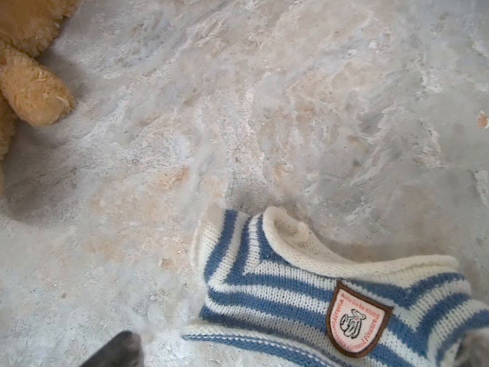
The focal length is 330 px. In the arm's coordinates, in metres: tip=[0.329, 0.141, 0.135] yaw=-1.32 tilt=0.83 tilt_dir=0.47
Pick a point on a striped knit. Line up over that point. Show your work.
Striped knit: pixel (271, 272)
Spot straight below the gripper: (331, 319)
Error right in the picture: about -0.036 m
Error up in the picture: about 0.025 m
Picture right, in the arm's axes = (cos(yaw), sin(yaw)) = (cos(-1.32), sin(-1.32)) = (0.248, -0.969)
Picture up, in the arm's axes = (-sin(yaw), cos(yaw)) = (0.969, 0.248)
Move = error right * picture right + error up * picture up = -0.036 * (0.248, -0.969) + 0.025 * (0.969, 0.248) = (0.015, 0.041) m
Target = tip + move = (0.329, 0.141) + (0.015, 0.041) = (0.344, 0.182) m
Distance to move = sqrt(0.015^2 + 0.041^2) = 0.044 m
Already lined up (within 0.02 m)? 0.044 >= 0.02, so no
